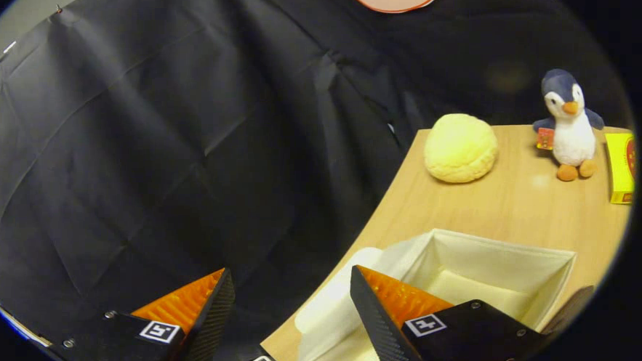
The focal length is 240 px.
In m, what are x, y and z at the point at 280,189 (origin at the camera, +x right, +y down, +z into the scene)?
(-0.137, 0.034, 0.798)

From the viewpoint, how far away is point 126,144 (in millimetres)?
497

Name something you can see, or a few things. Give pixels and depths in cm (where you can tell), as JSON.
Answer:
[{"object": "storage box", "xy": [544, 270]}, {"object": "yellow carton", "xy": [622, 168]}, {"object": "toy penguin", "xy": [570, 124]}, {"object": "pale wooden tabletop", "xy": [515, 208]}, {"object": "yellow plush ball", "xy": [462, 149], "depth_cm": 40.7}]

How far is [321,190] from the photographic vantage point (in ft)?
3.04

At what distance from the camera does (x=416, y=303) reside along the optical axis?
0.306 feet

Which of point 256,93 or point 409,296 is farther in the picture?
point 256,93

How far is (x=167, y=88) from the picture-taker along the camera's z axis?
0.55 metres

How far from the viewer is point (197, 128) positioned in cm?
62.2

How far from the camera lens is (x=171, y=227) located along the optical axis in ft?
1.93

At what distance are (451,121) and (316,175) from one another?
557 mm

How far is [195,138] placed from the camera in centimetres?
62.1

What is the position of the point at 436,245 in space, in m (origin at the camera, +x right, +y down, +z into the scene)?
(0.149, 0.094, 0.269)

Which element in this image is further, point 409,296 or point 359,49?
point 359,49

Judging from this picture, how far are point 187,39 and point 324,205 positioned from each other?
86.2cm

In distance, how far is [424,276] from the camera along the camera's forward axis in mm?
282

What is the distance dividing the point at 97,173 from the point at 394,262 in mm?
745

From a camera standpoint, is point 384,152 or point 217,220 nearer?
point 217,220

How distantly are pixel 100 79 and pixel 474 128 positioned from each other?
982mm
